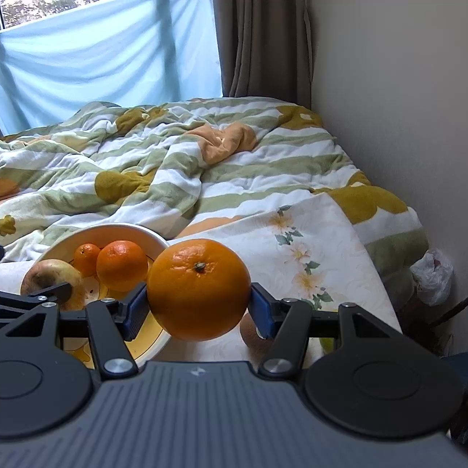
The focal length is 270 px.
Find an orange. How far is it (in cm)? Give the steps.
Pixel: (198, 282)
Edges: (147, 290), (249, 290)
Apparent size = 249 - 147 = 102 px
Actual size ≈ 4.7 cm
Depth = focal length × actual size / apparent size = 270 × 4.7 / 102 = 12.4 cm
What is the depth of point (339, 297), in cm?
25.7
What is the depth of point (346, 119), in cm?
88.8
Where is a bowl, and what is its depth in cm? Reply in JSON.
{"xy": [65, 253], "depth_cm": 31.1}
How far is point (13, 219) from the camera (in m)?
0.629
